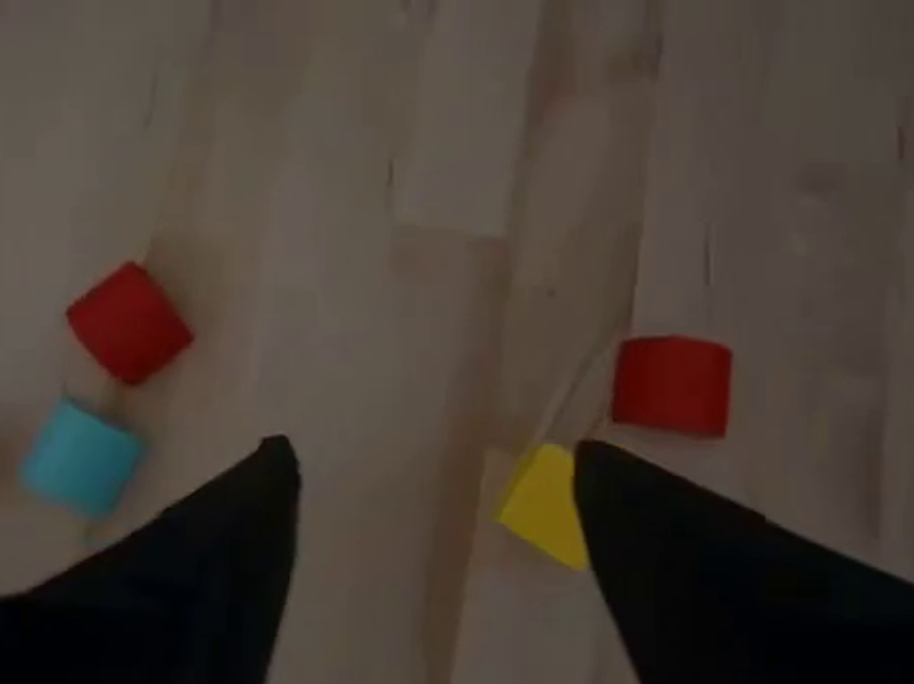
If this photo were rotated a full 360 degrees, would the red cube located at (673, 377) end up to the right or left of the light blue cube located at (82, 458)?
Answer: right
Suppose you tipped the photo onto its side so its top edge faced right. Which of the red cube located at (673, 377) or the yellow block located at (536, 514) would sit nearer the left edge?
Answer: the yellow block
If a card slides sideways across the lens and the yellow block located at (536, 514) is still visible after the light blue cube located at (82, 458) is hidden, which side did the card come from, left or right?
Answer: left
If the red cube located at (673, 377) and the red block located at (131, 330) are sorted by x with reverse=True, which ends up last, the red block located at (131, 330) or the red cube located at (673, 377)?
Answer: the red block
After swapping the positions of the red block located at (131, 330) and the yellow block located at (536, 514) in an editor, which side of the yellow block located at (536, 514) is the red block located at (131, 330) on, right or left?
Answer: right
